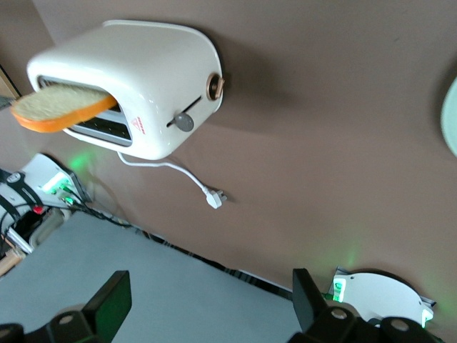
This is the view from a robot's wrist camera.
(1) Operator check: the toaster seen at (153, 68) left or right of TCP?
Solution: left
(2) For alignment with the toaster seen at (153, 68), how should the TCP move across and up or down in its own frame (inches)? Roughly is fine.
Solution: 3 to the left, 6 up
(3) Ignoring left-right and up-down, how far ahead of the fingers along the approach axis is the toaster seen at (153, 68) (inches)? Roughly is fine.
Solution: 7
